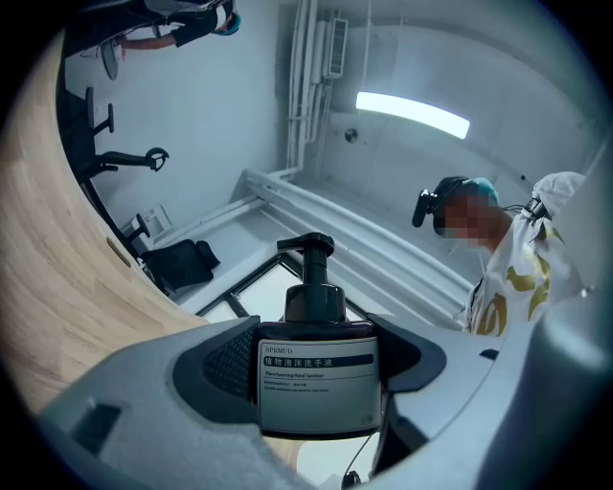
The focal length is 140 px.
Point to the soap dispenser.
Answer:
(316, 367)

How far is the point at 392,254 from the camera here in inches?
47.50

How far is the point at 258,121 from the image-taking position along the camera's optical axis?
1623 millimetres

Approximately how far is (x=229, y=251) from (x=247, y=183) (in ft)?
3.86

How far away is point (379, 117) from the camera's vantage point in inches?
57.19

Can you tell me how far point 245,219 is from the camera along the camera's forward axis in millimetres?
1958

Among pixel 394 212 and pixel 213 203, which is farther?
pixel 394 212

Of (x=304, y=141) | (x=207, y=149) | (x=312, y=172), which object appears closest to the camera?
(x=207, y=149)

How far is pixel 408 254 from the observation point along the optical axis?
40.19 inches

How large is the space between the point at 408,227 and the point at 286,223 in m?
1.80

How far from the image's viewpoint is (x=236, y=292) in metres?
1.47

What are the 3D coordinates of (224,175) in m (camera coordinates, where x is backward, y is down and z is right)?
(-1.736, -0.969, -1.214)

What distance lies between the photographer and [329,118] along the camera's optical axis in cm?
185.6

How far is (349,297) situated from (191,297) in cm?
160.0

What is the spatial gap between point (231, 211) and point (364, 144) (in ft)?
6.92

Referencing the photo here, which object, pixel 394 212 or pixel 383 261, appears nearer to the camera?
pixel 383 261

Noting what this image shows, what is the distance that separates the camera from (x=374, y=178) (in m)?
2.03

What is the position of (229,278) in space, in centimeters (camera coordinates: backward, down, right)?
(-139.2, 36.2, -86.8)
